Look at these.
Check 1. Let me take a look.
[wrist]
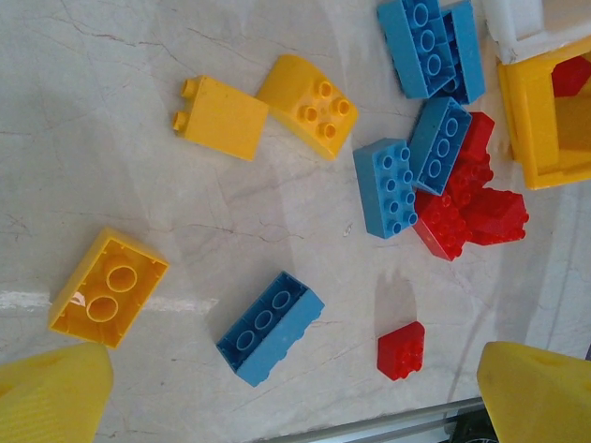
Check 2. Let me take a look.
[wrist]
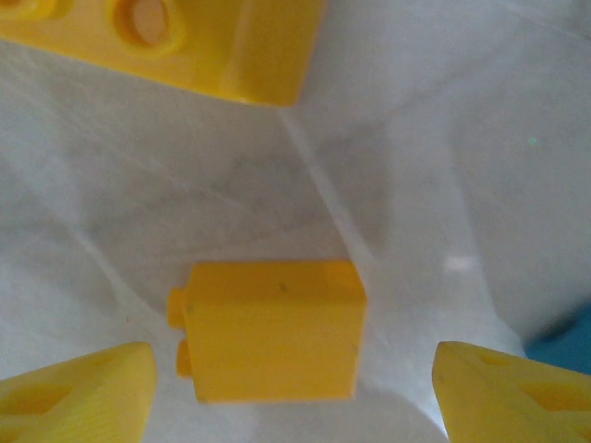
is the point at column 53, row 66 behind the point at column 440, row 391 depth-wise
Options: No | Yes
No
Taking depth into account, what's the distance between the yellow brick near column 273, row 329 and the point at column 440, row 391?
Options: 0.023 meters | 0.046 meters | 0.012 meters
0.046 meters
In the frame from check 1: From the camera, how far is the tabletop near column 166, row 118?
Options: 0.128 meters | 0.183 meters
0.183 meters
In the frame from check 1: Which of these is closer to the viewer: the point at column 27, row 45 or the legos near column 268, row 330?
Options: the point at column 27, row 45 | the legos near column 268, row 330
the point at column 27, row 45
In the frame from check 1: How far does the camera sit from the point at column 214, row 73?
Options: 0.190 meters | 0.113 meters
0.190 meters
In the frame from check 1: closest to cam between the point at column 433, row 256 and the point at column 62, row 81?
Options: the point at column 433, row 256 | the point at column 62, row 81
the point at column 62, row 81
